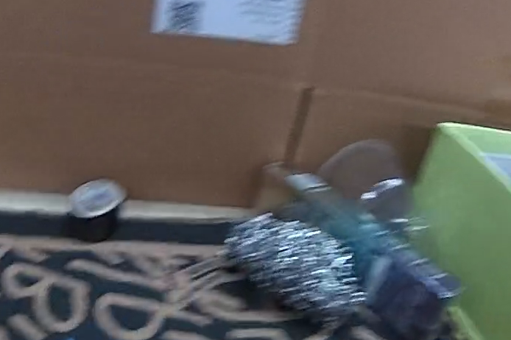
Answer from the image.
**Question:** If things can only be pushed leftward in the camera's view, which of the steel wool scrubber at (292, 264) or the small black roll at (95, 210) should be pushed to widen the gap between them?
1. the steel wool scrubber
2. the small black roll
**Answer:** 2

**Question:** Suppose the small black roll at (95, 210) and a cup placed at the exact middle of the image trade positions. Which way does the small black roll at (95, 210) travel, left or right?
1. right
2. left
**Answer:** 1

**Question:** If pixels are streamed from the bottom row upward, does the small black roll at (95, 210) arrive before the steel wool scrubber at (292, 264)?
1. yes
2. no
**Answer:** 2

